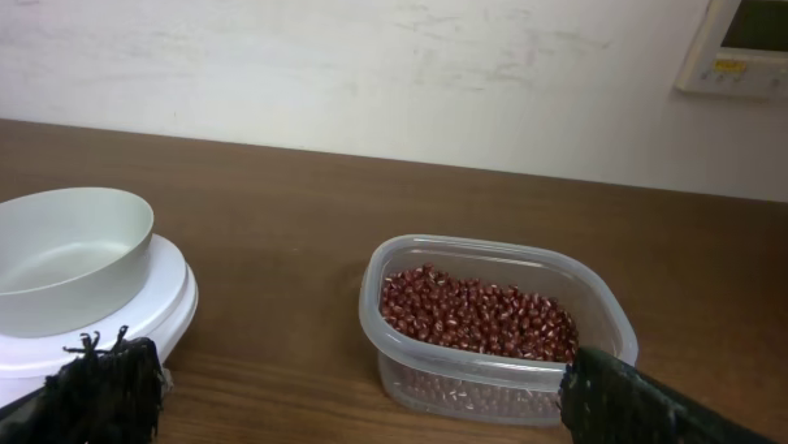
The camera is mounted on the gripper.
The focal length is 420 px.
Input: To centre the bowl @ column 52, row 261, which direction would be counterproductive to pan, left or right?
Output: right
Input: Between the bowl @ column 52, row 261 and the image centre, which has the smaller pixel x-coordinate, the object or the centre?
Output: the object
